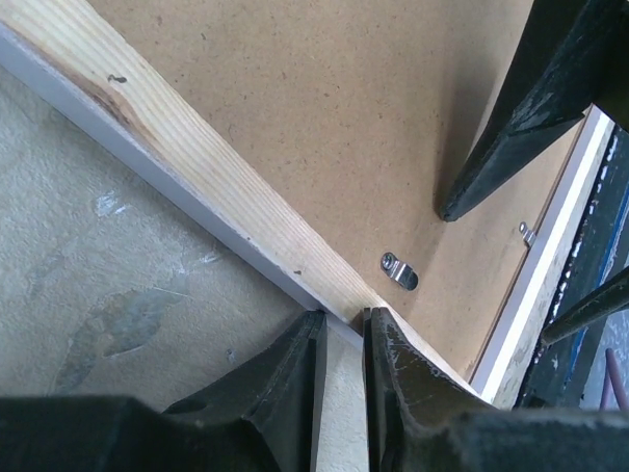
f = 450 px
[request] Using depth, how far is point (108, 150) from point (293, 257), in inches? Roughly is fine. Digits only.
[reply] 2
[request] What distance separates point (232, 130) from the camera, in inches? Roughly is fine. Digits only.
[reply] 5
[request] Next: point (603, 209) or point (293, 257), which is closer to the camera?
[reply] point (293, 257)
